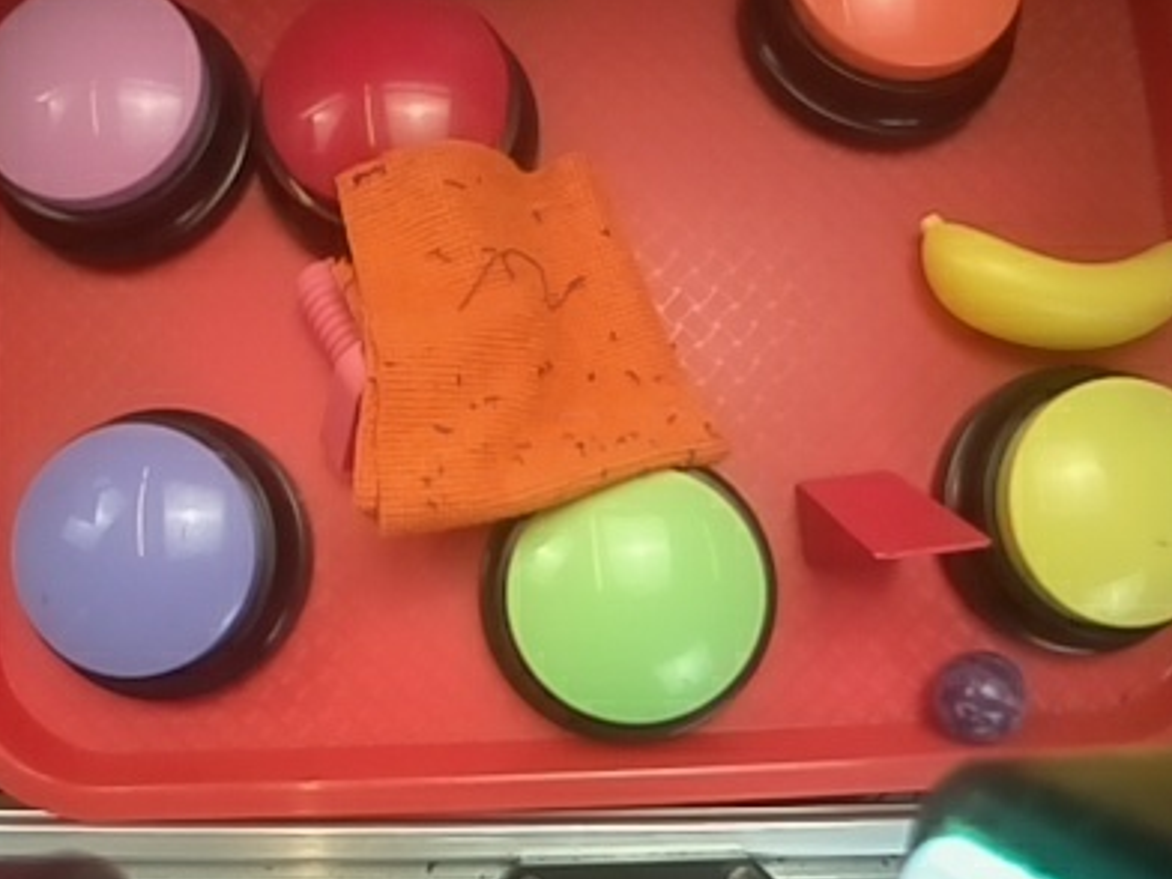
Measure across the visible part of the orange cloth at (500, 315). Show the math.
Actual size ~ 10.1 cm
Endpoints: (457, 141), (549, 509)
Size in pixels = sqrt((549 - 457)**2 + (509 - 141)**2) = 379 px
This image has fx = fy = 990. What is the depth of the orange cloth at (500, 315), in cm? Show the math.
Distance = focal length * actual size / size in pixels = 990 * 10.1 / 379 = 26.4 cm
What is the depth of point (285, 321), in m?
0.301
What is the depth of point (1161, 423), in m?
0.270
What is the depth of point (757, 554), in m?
0.266
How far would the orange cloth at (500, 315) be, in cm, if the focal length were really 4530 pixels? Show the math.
Distance = focal length * actual size / size in pixels = 4530 * 10.1 / 379 = 120.7 cm
